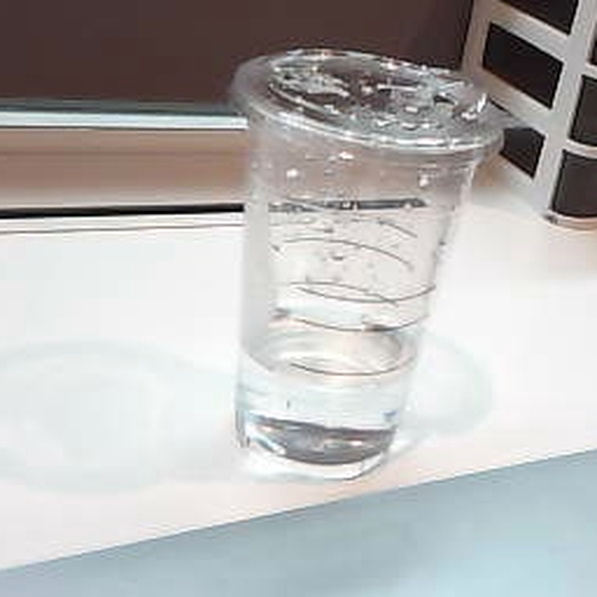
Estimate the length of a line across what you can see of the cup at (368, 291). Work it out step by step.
Real span ≈ 15.7 cm
Edges: (365, 53), (371, 466)
Span in pixels = sqrt((371 - 365)^2 + (466 - 53)^2) = 413 px
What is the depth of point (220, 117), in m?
0.753
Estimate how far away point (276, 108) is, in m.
0.341
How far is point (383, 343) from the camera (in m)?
0.375
